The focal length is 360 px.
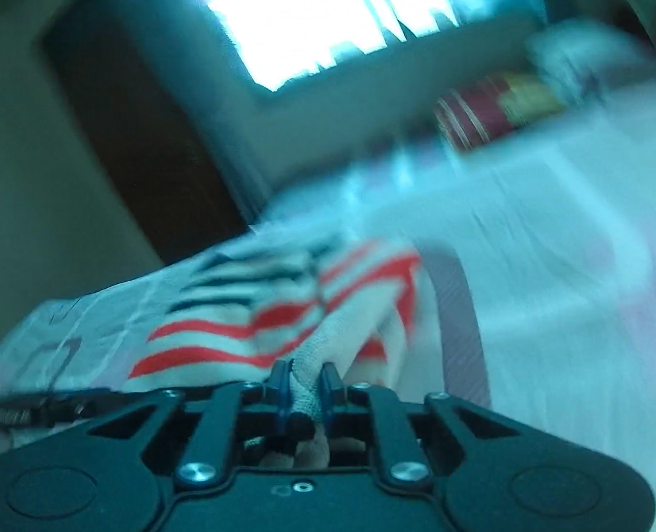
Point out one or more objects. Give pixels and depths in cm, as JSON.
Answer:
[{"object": "dark door", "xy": [130, 140], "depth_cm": 183.8}]

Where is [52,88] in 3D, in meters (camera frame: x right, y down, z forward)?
(-1.795, -1.232, 1.651)

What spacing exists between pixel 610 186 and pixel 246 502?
35.2 cm

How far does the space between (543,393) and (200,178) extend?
6.729ft

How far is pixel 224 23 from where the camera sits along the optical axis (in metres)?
1.529

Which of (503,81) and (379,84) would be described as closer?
(503,81)

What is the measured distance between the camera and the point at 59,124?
5.701ft

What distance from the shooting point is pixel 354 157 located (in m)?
1.611

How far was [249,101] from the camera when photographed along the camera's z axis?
1686mm

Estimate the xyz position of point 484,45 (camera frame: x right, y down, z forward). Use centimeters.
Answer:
(75.8, -106.7, 137.5)

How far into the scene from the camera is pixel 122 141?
1.846m

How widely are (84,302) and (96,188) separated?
1.728 metres

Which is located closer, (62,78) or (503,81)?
(503,81)

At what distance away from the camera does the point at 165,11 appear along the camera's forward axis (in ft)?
4.279

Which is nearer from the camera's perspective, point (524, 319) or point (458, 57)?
point (524, 319)

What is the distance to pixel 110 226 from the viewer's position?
204.1 centimetres

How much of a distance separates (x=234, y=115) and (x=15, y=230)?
1.390 m

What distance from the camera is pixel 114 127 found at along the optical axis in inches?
70.61
